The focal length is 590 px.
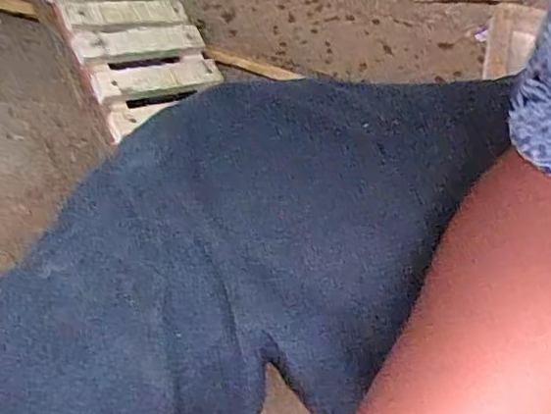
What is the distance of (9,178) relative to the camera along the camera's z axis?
0.446 metres

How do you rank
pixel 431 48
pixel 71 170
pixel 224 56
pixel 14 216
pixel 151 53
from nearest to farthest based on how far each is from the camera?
pixel 14 216 < pixel 71 170 < pixel 151 53 < pixel 224 56 < pixel 431 48

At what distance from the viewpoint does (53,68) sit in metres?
0.546

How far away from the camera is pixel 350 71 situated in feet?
2.272

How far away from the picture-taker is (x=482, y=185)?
0.278 m

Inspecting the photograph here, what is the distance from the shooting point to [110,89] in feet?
1.636

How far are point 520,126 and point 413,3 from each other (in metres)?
0.716

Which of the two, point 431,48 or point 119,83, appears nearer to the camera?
point 119,83

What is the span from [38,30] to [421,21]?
55.7 cm

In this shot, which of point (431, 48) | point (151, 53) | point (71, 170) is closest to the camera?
point (71, 170)

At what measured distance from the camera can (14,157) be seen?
463mm

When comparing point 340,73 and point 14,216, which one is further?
point 340,73

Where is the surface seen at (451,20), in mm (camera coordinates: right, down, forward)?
(266, -283, 887)

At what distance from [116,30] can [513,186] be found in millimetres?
395

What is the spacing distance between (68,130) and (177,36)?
5.42 inches

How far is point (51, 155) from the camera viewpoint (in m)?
0.491

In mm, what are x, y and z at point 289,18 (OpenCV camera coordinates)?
(18, -234, 728)

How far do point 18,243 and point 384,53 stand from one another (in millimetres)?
468

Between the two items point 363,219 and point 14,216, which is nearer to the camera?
point 363,219

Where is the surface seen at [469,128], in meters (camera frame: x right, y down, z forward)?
(0.101, -0.041, 0.305)

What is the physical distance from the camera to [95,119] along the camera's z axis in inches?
20.14

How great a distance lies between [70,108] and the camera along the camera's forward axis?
1.742 ft

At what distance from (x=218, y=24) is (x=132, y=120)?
0.253 metres
